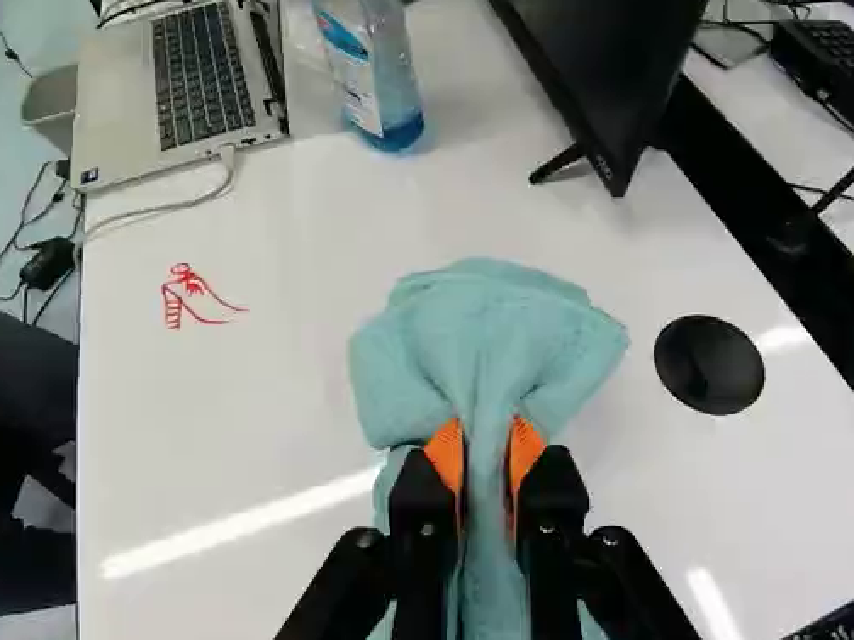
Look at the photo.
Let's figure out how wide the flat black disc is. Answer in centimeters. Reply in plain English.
Best guess: 9.0 centimeters.
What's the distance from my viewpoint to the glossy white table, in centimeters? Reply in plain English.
I'd estimate 31.8 centimeters.
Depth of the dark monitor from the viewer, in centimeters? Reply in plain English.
Approximately 31.4 centimeters.
